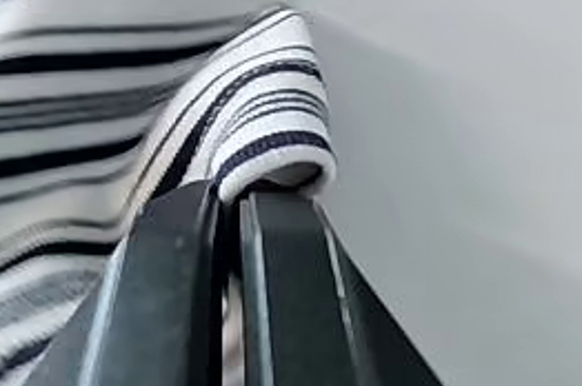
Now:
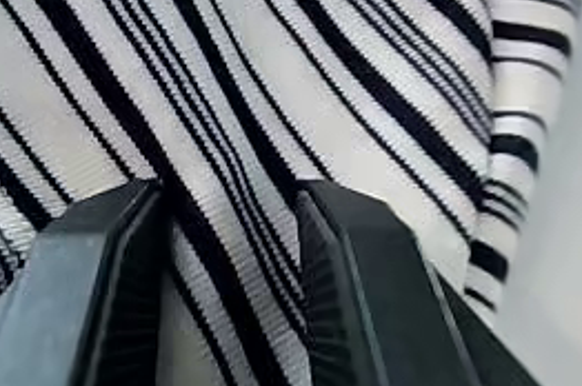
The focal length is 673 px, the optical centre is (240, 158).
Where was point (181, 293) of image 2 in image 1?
moved
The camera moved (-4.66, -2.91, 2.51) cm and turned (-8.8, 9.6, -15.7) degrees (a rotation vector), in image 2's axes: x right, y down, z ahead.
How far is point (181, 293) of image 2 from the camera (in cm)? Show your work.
Same point in image 1: it moved, so can't triangulate
Depth by eye: about 9.9 cm
